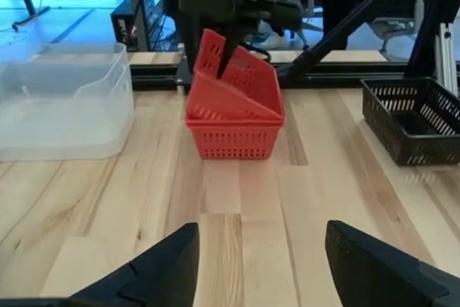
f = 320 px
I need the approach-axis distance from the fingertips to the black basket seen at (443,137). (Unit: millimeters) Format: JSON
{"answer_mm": 254}
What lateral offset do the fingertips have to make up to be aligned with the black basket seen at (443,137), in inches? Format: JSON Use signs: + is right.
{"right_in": 8.8}
